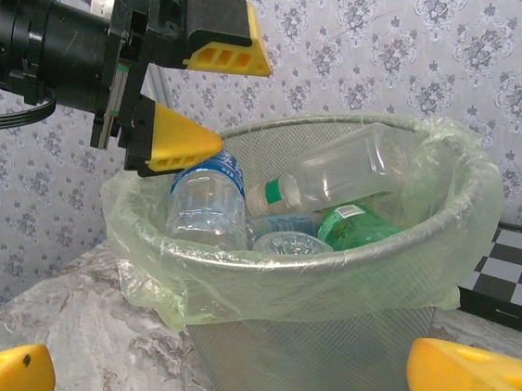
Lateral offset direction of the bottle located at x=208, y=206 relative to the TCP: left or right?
left

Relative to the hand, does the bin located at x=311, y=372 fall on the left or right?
right

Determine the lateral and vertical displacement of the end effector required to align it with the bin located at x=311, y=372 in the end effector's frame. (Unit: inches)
2.3 right; 5.0 down

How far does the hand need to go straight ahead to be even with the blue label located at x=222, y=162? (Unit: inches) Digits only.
9.0

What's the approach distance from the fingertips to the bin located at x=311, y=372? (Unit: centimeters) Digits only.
11.0

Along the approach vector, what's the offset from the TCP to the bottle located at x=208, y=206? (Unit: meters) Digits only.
0.165

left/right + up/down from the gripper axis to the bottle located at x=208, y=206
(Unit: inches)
0.5 left; 1.0 down

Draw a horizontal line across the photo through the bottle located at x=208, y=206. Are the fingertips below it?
yes

